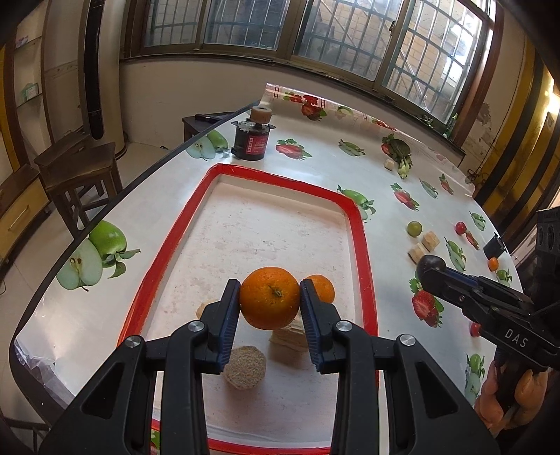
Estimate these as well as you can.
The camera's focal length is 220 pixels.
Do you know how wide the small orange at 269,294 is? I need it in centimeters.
roughly 3.1 centimeters

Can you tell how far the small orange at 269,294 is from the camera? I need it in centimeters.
roughly 10.3 centimeters

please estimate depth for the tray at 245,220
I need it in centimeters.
roughly 25.7 centimeters

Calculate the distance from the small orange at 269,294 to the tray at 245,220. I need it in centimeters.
roughly 16.2 centimeters

